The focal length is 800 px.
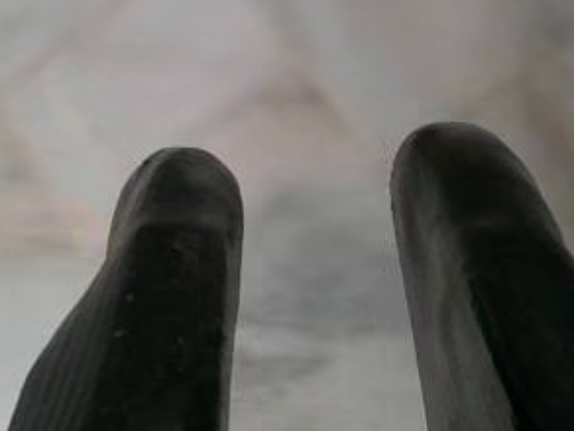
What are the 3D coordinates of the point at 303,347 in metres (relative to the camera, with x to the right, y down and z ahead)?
(0.014, 0.107, 0.670)

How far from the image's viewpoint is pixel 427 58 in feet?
2.493

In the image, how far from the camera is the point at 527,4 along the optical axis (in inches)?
30.85

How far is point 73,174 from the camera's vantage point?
27.13 inches

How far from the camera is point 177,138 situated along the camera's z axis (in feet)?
2.293

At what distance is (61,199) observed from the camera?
684mm

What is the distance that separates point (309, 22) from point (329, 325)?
28.3 centimetres

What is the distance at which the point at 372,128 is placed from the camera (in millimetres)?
728

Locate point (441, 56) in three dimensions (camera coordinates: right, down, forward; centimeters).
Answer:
(14.9, -15.4, 76.3)

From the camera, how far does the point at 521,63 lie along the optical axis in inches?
30.57

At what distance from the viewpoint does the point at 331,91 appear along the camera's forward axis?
731 mm

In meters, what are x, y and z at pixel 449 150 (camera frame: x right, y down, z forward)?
(0.019, -0.008, 0.095)

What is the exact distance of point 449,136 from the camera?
10.0 centimetres
